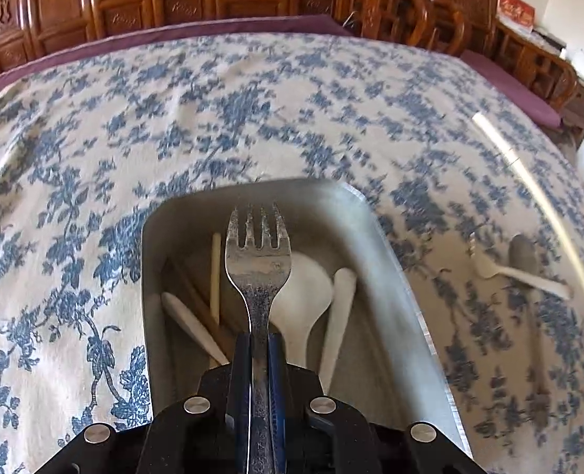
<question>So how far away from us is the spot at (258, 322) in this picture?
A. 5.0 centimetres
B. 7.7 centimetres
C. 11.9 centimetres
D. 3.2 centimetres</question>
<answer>C</answer>
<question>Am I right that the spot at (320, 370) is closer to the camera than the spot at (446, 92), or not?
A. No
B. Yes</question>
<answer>B</answer>
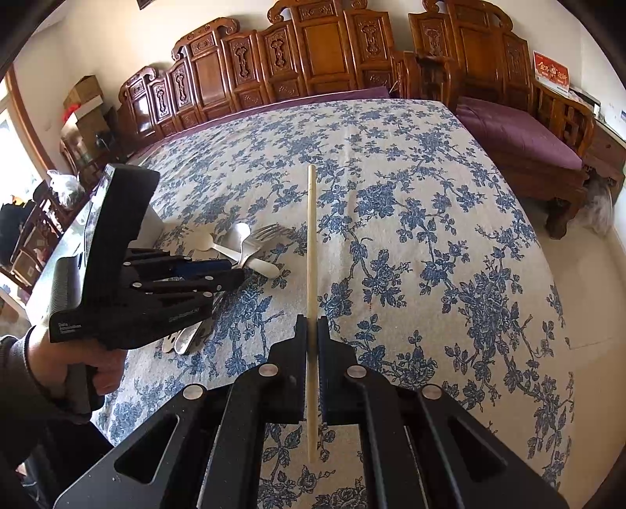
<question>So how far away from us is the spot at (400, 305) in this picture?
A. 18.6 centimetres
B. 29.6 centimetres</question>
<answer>A</answer>
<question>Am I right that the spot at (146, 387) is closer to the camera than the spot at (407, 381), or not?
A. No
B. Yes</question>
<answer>A</answer>
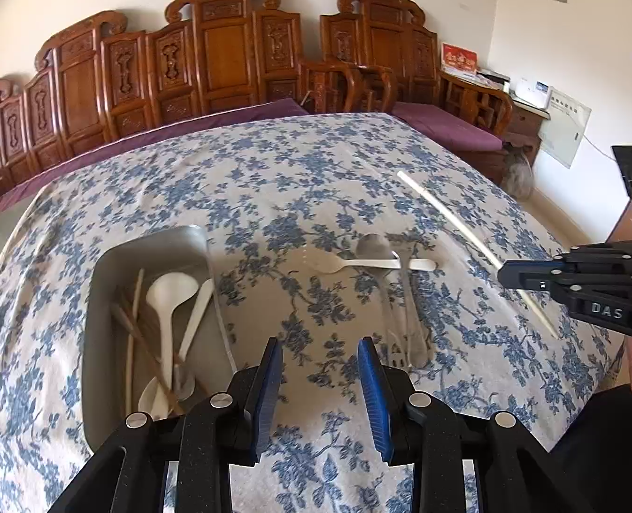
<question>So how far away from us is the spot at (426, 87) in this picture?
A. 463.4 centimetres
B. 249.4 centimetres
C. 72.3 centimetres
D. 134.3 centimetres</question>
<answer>D</answer>
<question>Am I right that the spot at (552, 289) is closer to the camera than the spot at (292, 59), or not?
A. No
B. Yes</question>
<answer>B</answer>
